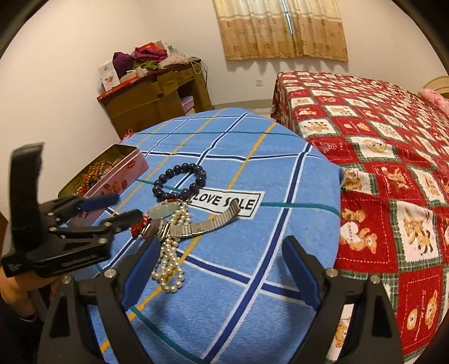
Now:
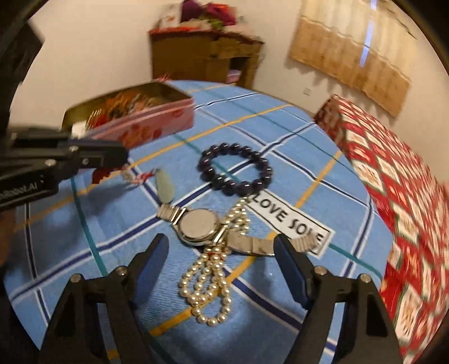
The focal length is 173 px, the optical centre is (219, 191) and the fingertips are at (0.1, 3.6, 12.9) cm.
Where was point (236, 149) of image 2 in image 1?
[178, 169]
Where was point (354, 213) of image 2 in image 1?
[283, 168]
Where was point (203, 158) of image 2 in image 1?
[154, 187]
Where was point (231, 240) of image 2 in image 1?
[172, 231]
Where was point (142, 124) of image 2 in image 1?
[110, 182]
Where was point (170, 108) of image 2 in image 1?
[124, 163]
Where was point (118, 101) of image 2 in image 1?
[90, 174]
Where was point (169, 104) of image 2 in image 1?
[122, 161]
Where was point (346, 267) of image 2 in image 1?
[280, 215]
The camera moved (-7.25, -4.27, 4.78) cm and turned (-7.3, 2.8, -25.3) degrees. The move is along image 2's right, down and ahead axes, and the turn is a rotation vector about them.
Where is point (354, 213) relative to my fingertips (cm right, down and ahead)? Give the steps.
Same point in image 1: (283, 168)
Lens distortion: too large to triangulate
Depth ≈ 14.7 cm
Right of the camera ≈ 15.0 cm
Down from the camera ≈ 2.5 cm
From the fingertips = (right, down, depth) - fingertips = (15.0, 2.5, 14.7) - (0.1, 3.6, 12.9) = (14.9, -1.1, 1.8) cm
If I closed now, would that point be between the fingertips? no
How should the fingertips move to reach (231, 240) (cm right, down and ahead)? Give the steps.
Same point in image 1: (172, 231)
Lens distortion: small
With the camera's turn undone = (172, 231) rotated by (7.3, -2.8, 25.3) degrees = (156, 184)
Parallax in x = 156 - 231 = -75 px
Pixels from centre = 156 - 219 = -63 px
Depth = (focal length · move right - pixels from centre · move ahead) / parallax = (173 · (-7.25) - (-63) · 4.78) / (-75) = (-1254.25 - (-301.14)) / (-75) = -953.11 / (-75) = 12.7 cm
Right of the camera = (x - centre x) · depth / focal length = (231 - 219) · 12.7 / 173 = 0.9 cm
Down from the camera = (y - centre y) · depth / focal length = (240 - 191) · 12.7 / 173 = 3.6 cm
From the fingertips = (right, down, depth) - fingertips = (0.9, 3.6, 12.7) - (0.1, 3.6, 12.9) = (0.8, 0.0, -0.2) cm
If I closed now, would that point be between the fingertips? yes
